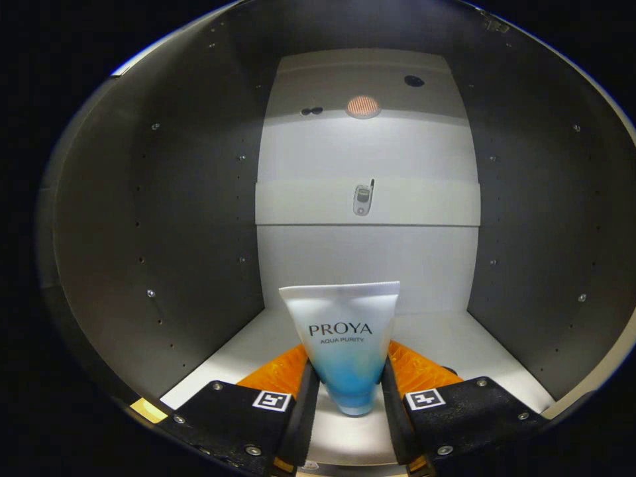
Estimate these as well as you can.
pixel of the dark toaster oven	Not in the image
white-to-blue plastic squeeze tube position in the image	x=345, y=345
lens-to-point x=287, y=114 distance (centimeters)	30.8
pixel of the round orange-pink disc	x=362, y=106
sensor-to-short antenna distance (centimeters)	28.3
